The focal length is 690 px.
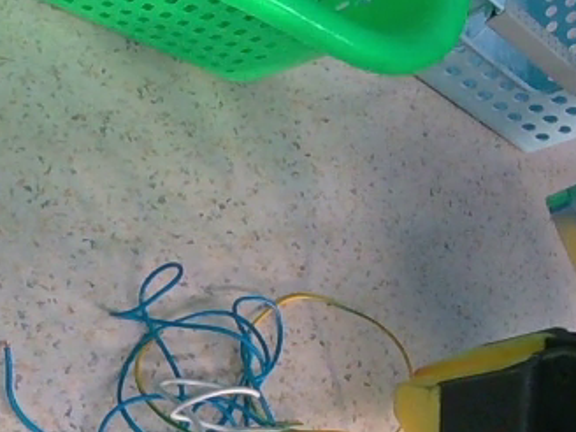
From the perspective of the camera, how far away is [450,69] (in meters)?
0.398

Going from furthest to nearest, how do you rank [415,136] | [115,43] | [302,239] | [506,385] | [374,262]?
[415,136] → [374,262] → [302,239] → [115,43] → [506,385]

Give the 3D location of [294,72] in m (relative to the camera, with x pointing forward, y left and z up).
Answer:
(0.349, -0.003, 0.073)

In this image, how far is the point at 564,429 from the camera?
0.237 m

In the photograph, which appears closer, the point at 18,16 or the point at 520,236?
the point at 18,16

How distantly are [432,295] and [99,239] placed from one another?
0.188 meters

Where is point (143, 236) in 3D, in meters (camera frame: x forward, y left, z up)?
(0.270, 0.057, -0.008)

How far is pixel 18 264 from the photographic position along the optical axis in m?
0.237

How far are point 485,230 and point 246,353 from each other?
0.646 ft

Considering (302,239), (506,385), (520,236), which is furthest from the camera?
(520,236)

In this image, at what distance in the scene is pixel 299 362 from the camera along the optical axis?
0.300m

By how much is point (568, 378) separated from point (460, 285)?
15.0 cm

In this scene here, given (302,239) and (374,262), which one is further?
(374,262)

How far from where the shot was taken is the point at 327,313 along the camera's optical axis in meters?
0.318

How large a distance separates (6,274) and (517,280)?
0.994 ft

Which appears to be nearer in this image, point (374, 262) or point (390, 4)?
point (390, 4)

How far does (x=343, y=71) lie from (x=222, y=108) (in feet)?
0.294

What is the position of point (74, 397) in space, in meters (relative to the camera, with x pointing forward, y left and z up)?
(0.236, 0.074, -0.063)

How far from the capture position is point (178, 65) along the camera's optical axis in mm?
305

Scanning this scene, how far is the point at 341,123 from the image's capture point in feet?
1.182

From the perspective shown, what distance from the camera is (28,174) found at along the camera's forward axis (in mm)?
249

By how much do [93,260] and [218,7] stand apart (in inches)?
4.04

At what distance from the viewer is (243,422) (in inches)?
10.78
